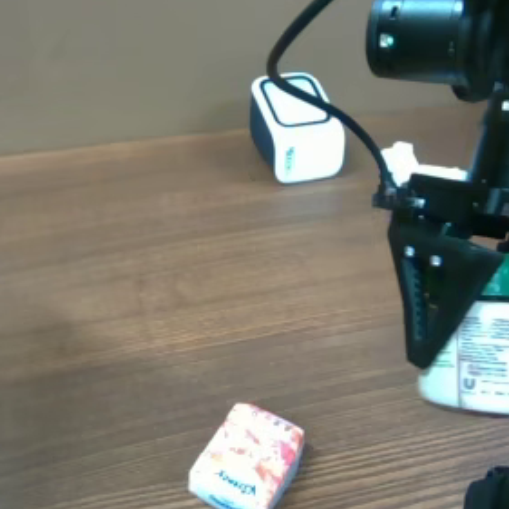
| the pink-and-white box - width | 6.0 cm. |
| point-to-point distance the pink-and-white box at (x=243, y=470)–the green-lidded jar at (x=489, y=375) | 17.2 cm. |
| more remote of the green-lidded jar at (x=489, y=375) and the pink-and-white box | The pink-and-white box. |
